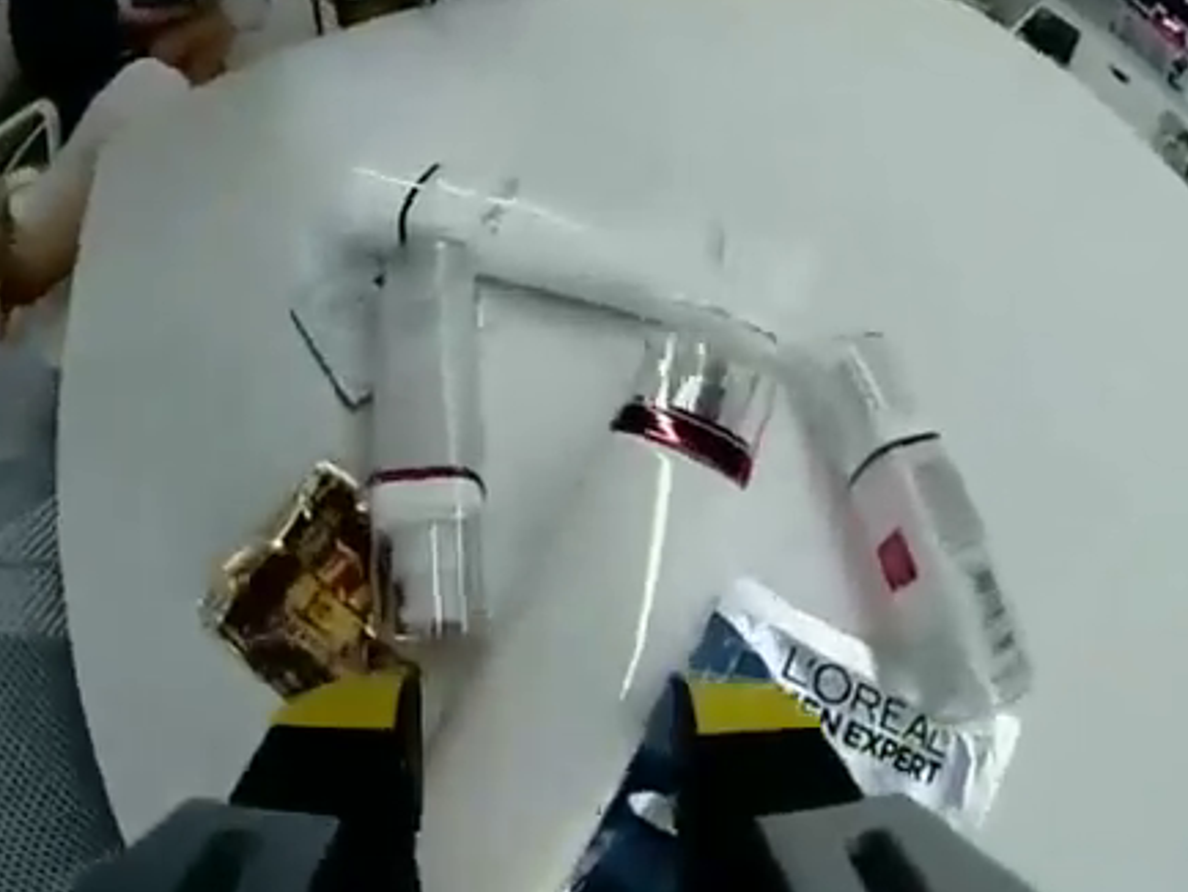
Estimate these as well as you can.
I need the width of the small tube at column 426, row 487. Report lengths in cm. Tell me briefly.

Best guess: 2.7 cm.

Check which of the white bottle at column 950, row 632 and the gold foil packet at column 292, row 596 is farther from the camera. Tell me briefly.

The more distant is the gold foil packet.

